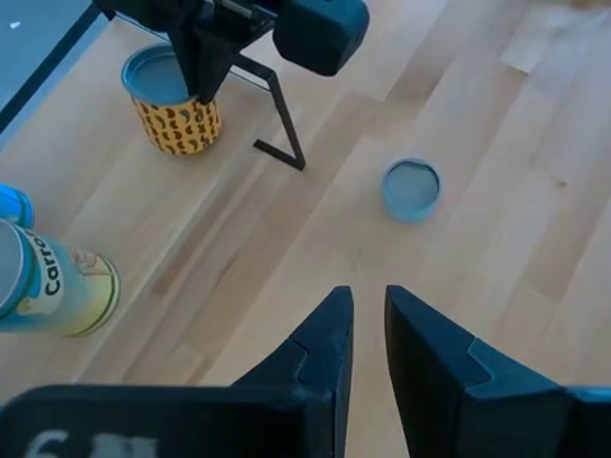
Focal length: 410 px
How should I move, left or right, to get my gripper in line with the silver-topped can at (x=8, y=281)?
left

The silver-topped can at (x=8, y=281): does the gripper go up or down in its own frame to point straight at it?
down

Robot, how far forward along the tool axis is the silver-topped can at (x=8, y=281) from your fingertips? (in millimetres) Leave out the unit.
111

